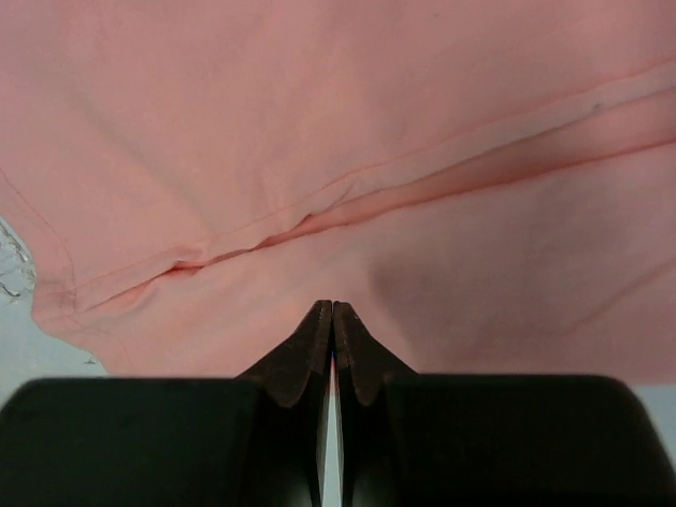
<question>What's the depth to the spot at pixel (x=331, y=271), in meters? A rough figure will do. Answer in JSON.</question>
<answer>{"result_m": 0.17}</answer>
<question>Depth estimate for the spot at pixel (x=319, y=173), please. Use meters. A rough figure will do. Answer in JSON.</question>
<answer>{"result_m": 0.16}</answer>
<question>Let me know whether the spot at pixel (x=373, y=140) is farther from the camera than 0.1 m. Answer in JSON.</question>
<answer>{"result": true}</answer>
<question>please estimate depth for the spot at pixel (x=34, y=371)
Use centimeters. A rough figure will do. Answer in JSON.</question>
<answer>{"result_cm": 30}</answer>
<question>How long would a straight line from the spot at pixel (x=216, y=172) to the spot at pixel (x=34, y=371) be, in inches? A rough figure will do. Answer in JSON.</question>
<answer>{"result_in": 10}</answer>
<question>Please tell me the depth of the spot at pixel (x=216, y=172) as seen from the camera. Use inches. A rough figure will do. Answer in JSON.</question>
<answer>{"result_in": 7}</answer>
